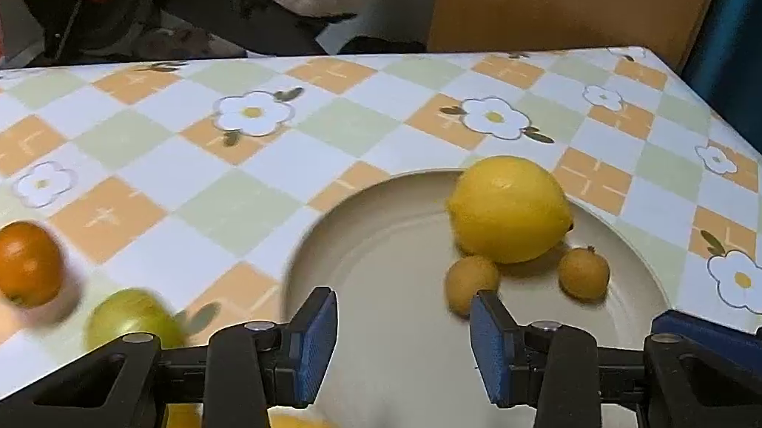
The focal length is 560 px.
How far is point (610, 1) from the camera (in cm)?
58.2
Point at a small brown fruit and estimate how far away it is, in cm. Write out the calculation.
Location: (473, 273)
Edge pixels: (447, 303), (490, 261)
Apparent size = sqrt((490 - 447)^2 + (303 - 261)^2) = 60 px
True size ≈ 2.9 cm
Distance = focal length * true size / apparent size = 560 * 2.9 / 60 = 27.1 cm
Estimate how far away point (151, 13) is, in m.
1.09
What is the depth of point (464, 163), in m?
0.37
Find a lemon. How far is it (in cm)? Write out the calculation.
Location: (506, 206)
Edge pixels: (451, 224), (563, 194)
Apparent size = sqrt((563 - 451)^2 + (224 - 194)^2) = 116 px
True size ≈ 6.0 cm
Distance = focal length * true size / apparent size = 560 * 6.0 / 116 = 29.0 cm
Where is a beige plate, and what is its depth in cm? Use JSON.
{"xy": [403, 389], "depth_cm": 23.4}
